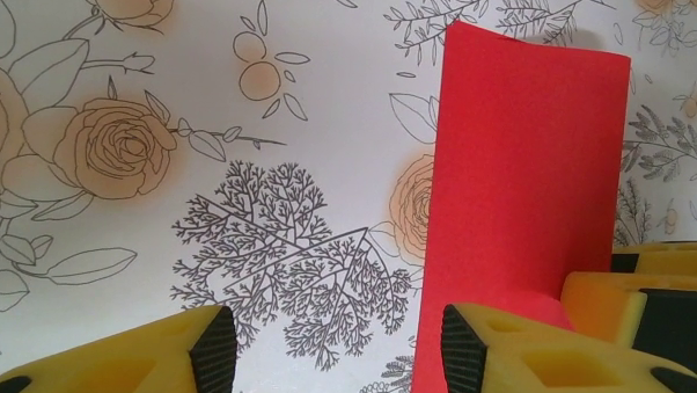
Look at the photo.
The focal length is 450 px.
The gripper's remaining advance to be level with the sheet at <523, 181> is 3.6 inches.
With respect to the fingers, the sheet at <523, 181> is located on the right.
